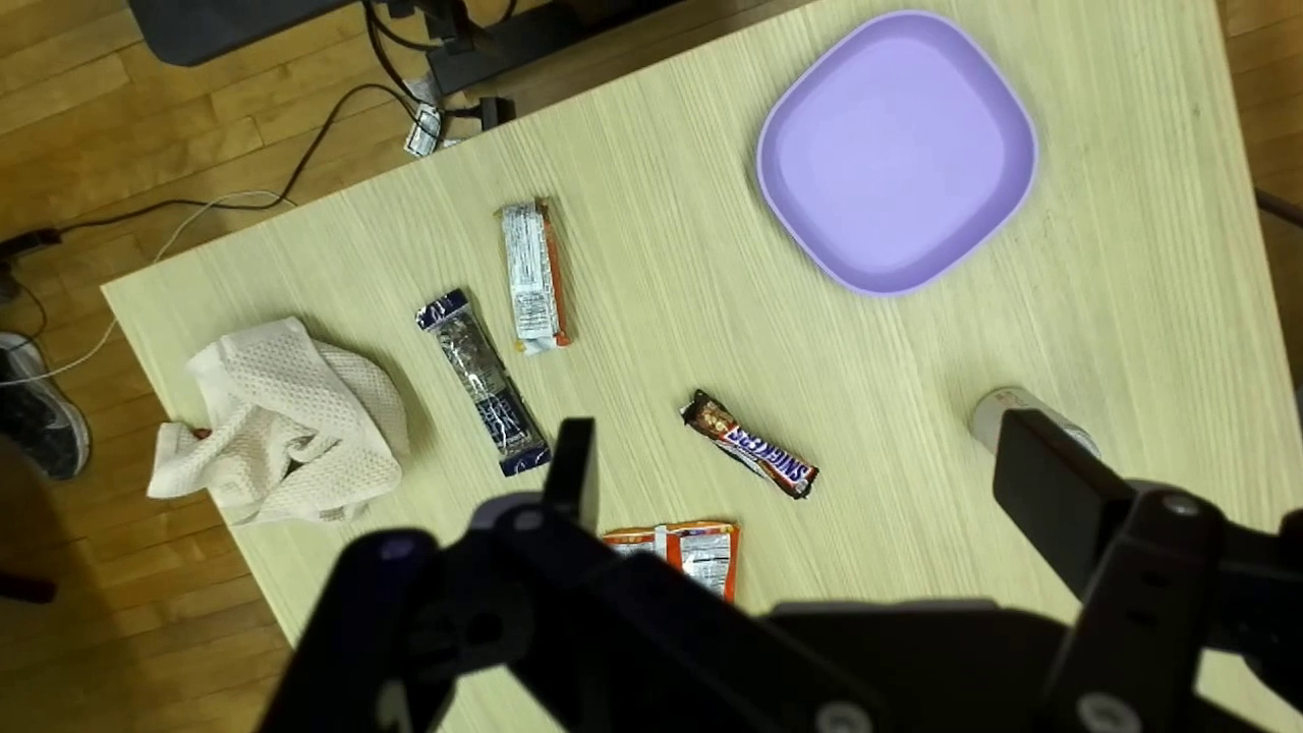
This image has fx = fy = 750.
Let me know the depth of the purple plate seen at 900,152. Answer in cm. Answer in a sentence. The estimated depth of the purple plate seen at 900,152 from the camera is 57.6cm.
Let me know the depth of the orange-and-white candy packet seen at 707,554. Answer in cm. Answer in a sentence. The estimated depth of the orange-and-white candy packet seen at 707,554 from the camera is 64.2cm.
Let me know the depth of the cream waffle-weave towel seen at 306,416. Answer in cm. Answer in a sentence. The estimated depth of the cream waffle-weave towel seen at 306,416 from the camera is 59.9cm.
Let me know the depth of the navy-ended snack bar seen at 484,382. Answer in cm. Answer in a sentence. The estimated depth of the navy-ended snack bar seen at 484,382 from the camera is 62.4cm.
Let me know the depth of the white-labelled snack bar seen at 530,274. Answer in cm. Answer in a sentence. The estimated depth of the white-labelled snack bar seen at 530,274 from the camera is 59.2cm.
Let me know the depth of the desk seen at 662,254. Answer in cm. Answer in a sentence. The estimated depth of the desk seen at 662,254 from the camera is 60.9cm.
